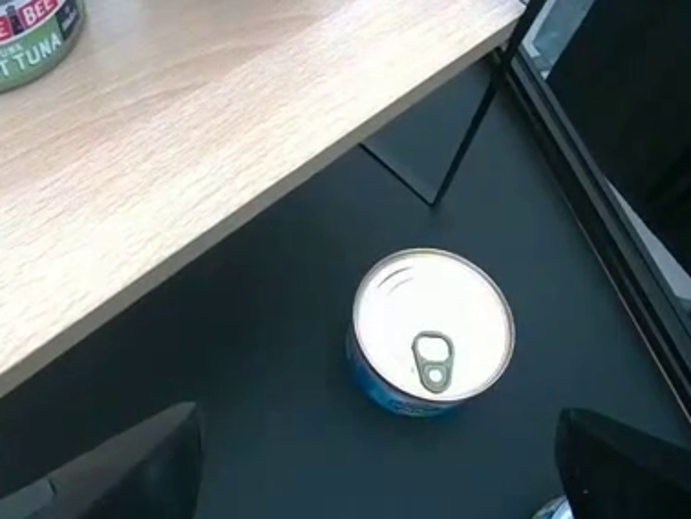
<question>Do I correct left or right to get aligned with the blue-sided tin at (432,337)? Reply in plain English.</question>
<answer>Horizontally, the blue-sided tin at (432,337) is offset from the gripper to the right.</answer>
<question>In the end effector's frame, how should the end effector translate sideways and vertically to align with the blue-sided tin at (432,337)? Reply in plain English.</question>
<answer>The sideways and vertical offset from the gripper's axis to the blue-sided tin at (432,337) is 4.3 centimeters right and 5.4 centimeters down.</answer>
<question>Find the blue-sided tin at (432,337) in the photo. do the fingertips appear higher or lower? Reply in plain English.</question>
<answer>In the photo, the fingertips appear lower than the blue-sided tin at (432,337).</answer>
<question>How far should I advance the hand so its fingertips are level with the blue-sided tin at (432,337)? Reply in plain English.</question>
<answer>The approach-axis offset between the TCP and the blue-sided tin at (432,337) is 18.7 centimeters.</answer>
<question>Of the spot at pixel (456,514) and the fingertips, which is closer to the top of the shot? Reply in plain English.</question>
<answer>The fingertips are nearer the top of the shot than the spot at pixel (456,514).</answer>
